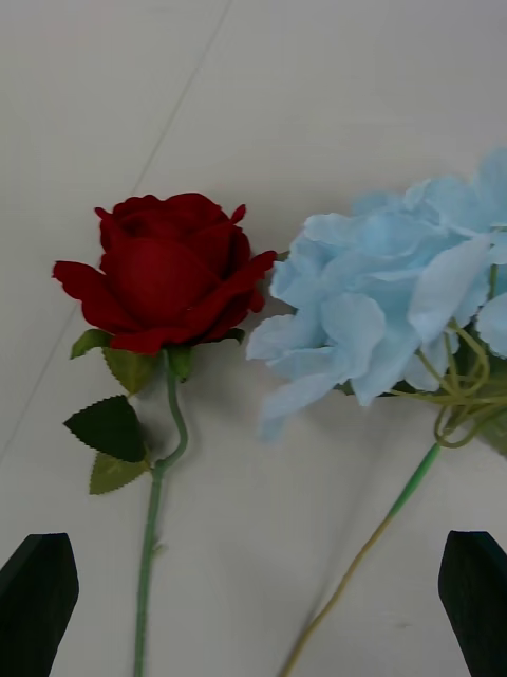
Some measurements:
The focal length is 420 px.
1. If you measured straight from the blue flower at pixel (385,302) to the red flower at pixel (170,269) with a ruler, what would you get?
about 7.7cm
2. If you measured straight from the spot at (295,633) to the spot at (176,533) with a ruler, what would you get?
about 8.7cm
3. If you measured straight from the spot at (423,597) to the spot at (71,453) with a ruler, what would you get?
about 21.6cm
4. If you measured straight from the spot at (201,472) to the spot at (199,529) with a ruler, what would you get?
about 3.6cm
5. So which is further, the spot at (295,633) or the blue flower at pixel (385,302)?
the spot at (295,633)
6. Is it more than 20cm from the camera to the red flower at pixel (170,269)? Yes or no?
no
